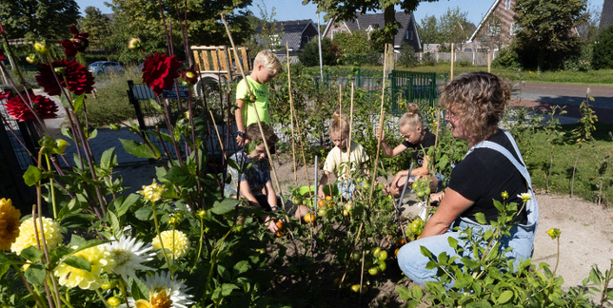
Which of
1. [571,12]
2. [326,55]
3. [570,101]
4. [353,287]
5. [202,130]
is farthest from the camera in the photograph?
[326,55]

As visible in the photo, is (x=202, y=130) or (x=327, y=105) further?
(x=327, y=105)

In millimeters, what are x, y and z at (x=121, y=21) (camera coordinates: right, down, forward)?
(-12855, -9220, 23016)

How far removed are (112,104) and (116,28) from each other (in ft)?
58.1

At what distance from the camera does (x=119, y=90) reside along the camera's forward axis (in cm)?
1234

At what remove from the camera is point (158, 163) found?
5.28 metres

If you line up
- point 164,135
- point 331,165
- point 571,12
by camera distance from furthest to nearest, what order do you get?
point 571,12, point 331,165, point 164,135

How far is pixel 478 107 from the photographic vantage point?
1605 millimetres

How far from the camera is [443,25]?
4628 centimetres

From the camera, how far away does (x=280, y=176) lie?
14.7ft

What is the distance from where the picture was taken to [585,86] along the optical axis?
14.6 meters

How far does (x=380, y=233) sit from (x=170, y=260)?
1.62 metres

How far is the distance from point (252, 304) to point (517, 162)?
137 cm

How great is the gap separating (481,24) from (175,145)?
3239cm

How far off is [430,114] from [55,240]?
4546 mm

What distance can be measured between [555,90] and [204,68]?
14027 millimetres

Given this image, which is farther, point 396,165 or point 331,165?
point 396,165

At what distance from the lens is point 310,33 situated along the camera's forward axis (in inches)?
1688

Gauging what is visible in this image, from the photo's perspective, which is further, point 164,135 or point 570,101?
point 570,101

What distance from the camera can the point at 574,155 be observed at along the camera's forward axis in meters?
4.88

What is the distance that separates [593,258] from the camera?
2.42 metres

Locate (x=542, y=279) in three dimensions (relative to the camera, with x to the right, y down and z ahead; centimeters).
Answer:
(79, 42, 111)

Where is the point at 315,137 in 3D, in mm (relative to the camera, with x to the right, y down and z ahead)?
(131, -241, 4805)
